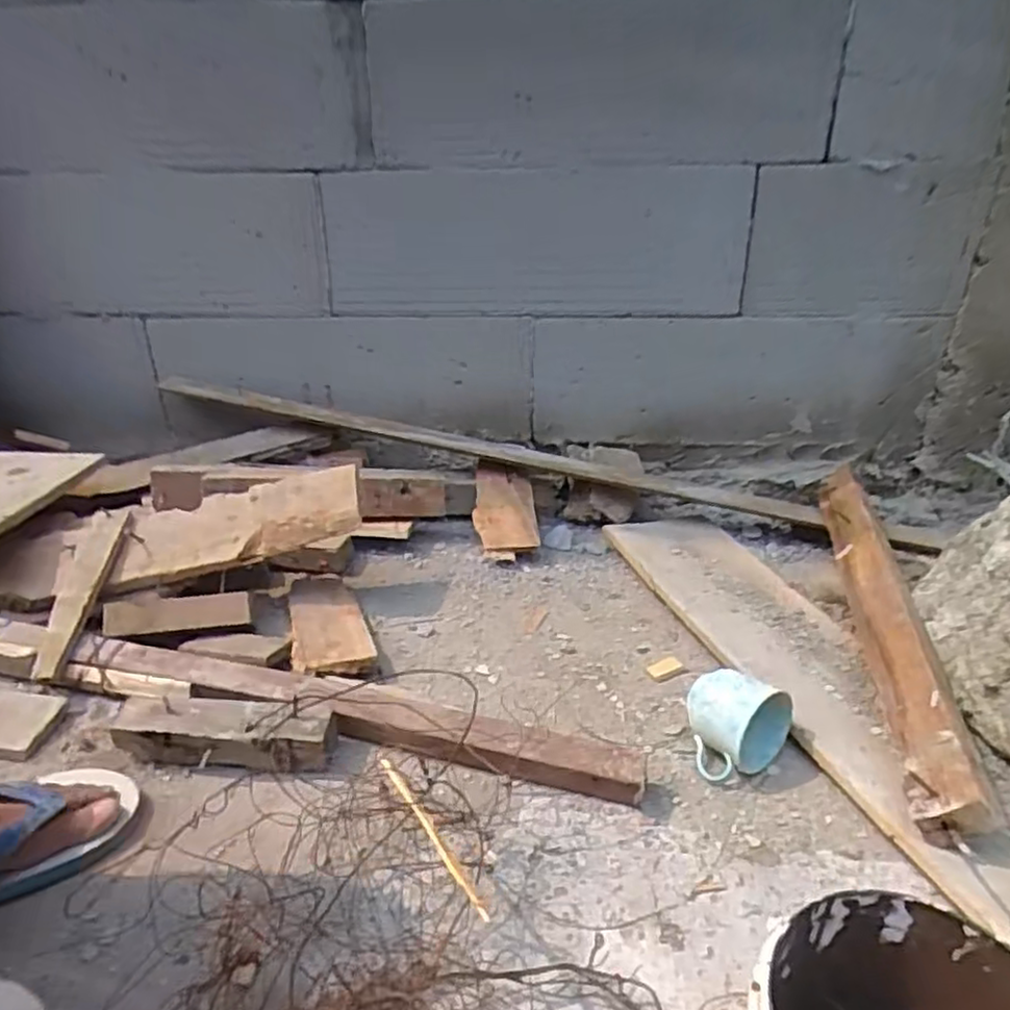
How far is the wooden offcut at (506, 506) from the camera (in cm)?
104.7
